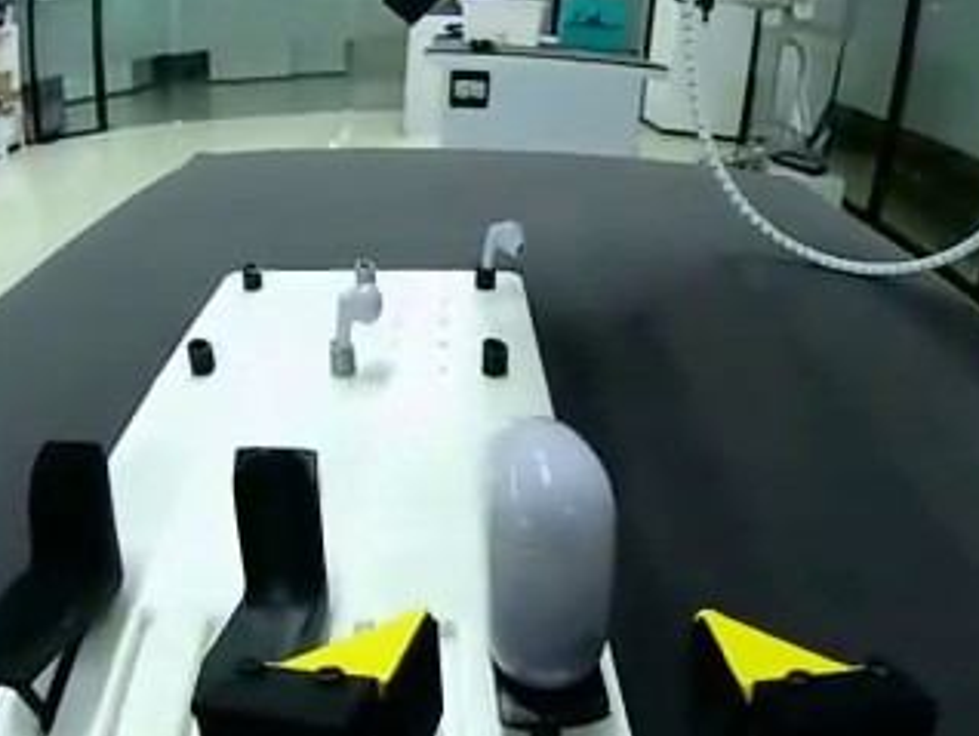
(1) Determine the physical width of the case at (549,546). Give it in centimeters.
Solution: 2.0
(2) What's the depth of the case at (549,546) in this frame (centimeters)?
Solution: 10.1
